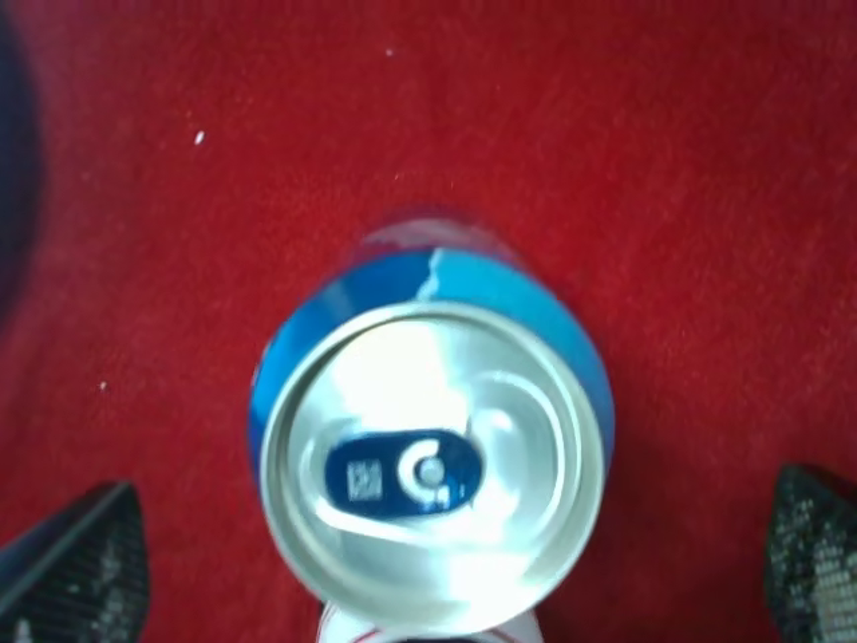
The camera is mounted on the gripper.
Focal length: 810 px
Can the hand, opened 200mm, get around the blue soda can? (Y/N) Y.
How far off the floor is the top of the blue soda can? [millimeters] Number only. 168
